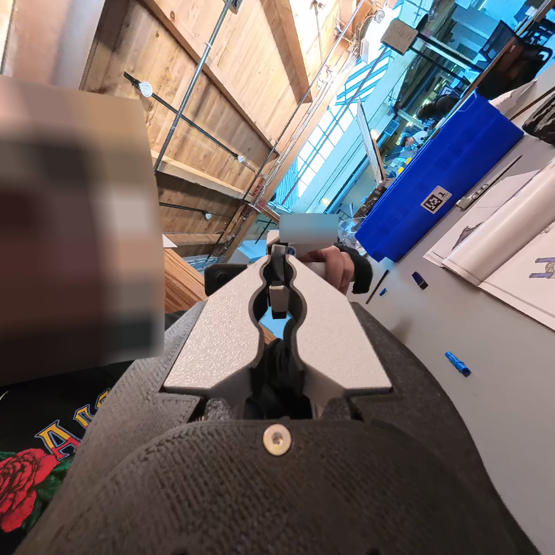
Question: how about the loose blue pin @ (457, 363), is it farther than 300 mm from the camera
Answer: No.

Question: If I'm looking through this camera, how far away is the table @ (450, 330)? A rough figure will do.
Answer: Approx. 192 mm.

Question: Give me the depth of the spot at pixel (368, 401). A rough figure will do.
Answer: Approx. 61 mm.

